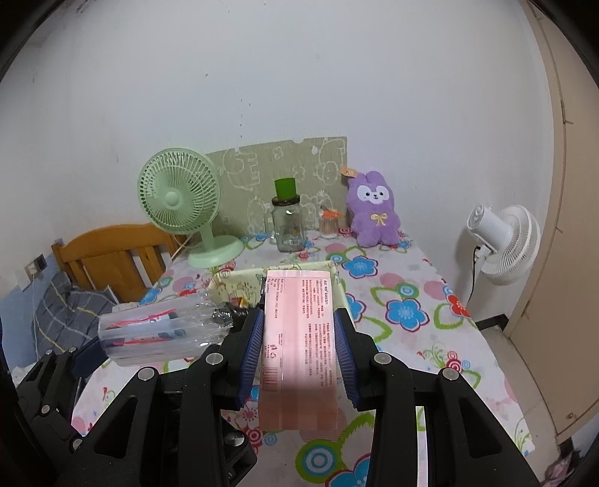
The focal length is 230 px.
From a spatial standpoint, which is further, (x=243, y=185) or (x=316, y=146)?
(x=243, y=185)

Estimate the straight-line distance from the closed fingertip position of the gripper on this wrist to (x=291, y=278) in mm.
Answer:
25

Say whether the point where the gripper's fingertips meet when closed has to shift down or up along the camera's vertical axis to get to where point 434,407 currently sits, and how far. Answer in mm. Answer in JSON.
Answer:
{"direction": "down", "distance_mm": 17}

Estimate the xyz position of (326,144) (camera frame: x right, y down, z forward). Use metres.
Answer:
(0.082, -0.322, 0.602)

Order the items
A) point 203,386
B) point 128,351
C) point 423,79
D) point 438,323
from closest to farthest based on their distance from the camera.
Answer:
point 203,386, point 128,351, point 438,323, point 423,79

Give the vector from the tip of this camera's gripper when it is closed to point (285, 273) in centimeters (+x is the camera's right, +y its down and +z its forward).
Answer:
(-0.9, -2.6, 1.1)

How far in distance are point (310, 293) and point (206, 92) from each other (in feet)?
2.265

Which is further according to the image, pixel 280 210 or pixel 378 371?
pixel 280 210

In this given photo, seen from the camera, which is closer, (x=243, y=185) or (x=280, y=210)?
(x=280, y=210)

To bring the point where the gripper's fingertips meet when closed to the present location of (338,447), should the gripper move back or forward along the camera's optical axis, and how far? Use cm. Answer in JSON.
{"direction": "forward", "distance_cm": 6.2}

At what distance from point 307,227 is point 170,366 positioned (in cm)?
55.2

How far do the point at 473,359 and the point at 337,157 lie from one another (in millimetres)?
598

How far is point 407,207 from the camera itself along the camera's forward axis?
68.5 centimetres

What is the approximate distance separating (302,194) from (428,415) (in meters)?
0.665

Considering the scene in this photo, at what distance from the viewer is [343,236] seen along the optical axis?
653 millimetres

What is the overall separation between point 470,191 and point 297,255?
0.669 meters

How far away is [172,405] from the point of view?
0.207 feet

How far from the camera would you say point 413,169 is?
623 mm

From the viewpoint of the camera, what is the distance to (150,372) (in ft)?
0.208

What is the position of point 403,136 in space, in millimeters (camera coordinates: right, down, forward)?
(318, -363, 575)

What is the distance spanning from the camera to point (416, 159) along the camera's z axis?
607mm

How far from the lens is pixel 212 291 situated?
0.329 m

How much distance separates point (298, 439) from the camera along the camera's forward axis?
8.09 inches

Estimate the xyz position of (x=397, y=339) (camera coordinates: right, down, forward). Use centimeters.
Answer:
(15.5, 12.8, 31.9)

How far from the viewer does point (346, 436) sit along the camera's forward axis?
0.202 meters

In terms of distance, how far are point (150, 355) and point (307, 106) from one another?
660 mm

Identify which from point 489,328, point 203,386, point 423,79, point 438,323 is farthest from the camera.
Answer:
point 489,328
